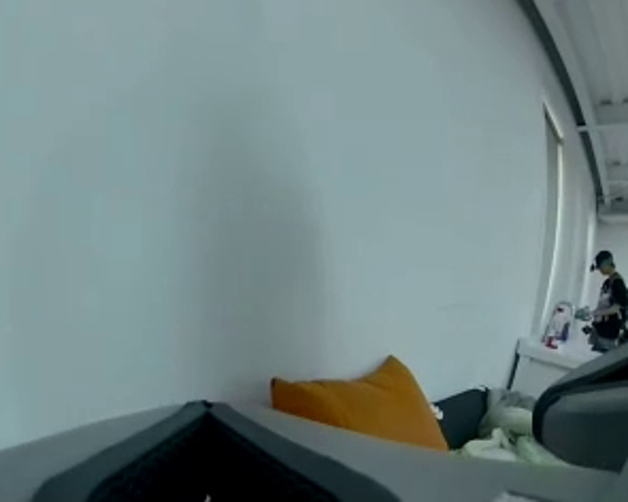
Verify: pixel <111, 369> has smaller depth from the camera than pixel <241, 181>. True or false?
true
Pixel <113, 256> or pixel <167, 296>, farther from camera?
pixel <167, 296>
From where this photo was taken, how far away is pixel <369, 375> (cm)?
64.0 centimeters
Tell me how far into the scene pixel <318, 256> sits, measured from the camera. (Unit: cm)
57.2 centimeters
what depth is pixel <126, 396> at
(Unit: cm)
35.4 centimeters
